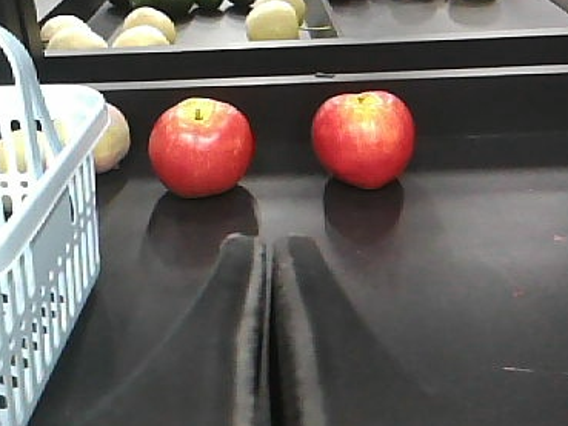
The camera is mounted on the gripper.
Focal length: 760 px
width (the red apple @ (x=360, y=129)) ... 3.7 inches.
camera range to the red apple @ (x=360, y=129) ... 26.9 inches.
